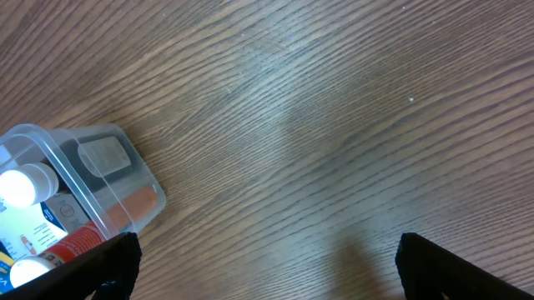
**Question:** Is the white cap @ (30, 182) positioned less than 0.1 m from the arm's fingertips?
A: Yes
B: No
**Answer:** B: No

